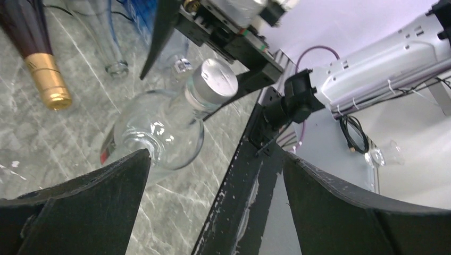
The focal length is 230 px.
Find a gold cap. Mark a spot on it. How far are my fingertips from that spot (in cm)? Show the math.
Where the fingertips would meet: at (215, 155), depth ≈ 14.9 cm
Gold cap: at (40, 61), depth ≈ 26.1 cm
Ahead = object depth - fingertip depth = 26.1 - 14.9 = 11.2 cm
Right of the fingertips ≈ -20.7 cm
Down from the fingertips ≈ -9.5 cm
Distance = √(ahead² + right² + down²) = √(11.2² + (-20.7)² + (-9.5)²) = 25.4 cm
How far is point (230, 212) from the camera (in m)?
0.408
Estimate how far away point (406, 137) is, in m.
1.031
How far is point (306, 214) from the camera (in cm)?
10.5
